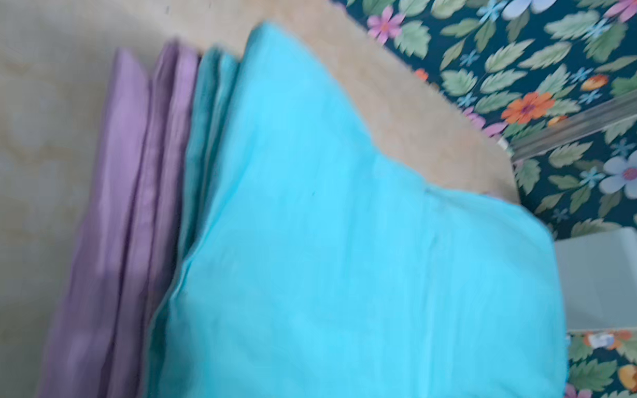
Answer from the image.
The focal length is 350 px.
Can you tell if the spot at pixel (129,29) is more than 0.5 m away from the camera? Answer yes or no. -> no
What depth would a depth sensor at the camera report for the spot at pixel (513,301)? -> 0.283 m
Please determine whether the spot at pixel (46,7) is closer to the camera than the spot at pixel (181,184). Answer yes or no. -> no
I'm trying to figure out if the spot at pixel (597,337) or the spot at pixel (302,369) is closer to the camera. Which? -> the spot at pixel (302,369)
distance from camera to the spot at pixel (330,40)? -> 0.505 m
